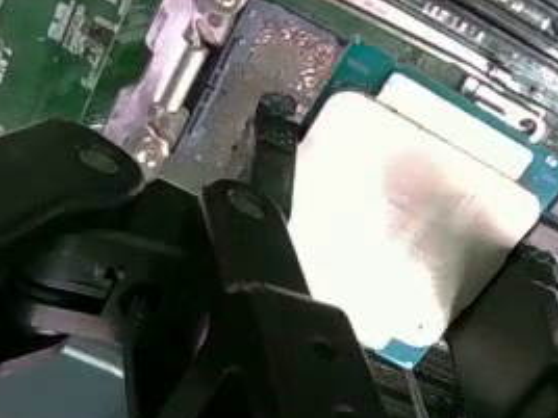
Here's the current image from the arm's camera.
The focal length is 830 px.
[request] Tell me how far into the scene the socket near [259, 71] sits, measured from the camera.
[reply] 205 mm
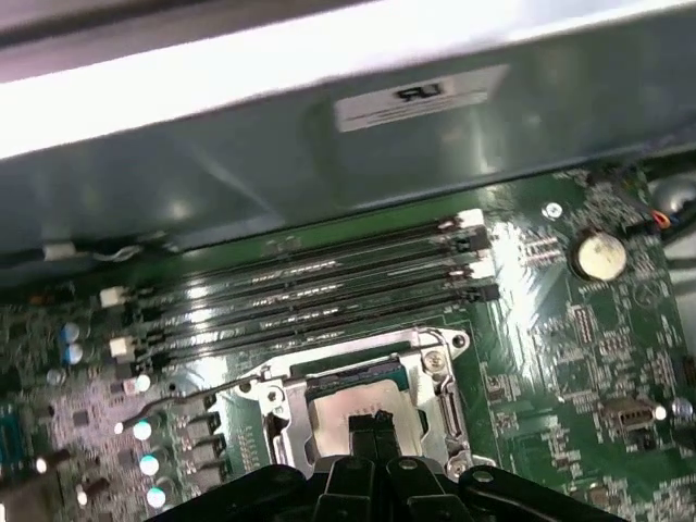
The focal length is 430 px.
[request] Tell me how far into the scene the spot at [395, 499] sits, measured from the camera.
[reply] 98 mm
